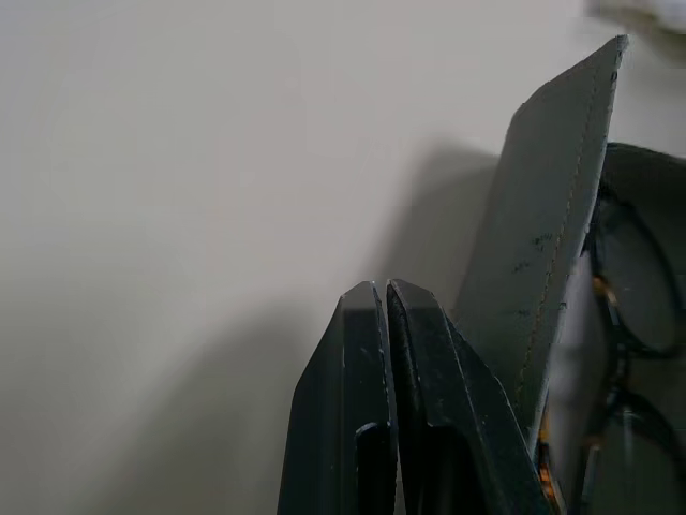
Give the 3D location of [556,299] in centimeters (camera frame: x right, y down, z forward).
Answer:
(3.9, 0.8, 7.9)

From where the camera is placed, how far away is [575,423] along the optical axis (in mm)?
133

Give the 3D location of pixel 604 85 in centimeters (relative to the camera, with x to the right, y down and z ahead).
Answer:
(6.1, -4.1, 10.0)

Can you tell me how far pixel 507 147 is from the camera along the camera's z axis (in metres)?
0.136

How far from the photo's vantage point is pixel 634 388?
13.4 cm

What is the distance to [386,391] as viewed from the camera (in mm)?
62

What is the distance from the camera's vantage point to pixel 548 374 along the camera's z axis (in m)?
0.073

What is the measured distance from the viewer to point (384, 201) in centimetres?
16.3

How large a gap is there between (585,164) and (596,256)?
2.54 inches

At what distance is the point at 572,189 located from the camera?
0.092 metres

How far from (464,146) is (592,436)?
4.50 inches

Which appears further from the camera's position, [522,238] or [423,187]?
[423,187]

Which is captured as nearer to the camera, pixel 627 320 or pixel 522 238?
pixel 522 238

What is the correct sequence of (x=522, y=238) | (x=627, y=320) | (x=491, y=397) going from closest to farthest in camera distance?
(x=491, y=397) → (x=522, y=238) → (x=627, y=320)

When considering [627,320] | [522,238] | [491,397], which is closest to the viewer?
[491,397]

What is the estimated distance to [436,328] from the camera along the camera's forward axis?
0.074 metres

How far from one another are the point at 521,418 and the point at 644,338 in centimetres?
9.2

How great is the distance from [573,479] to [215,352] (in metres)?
0.114

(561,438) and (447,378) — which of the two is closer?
(447,378)

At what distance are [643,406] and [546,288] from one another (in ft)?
0.273

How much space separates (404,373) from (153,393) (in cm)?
8.6

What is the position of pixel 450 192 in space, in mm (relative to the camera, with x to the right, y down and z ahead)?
(41, -26, 166)

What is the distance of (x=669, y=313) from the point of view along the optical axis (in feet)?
0.468
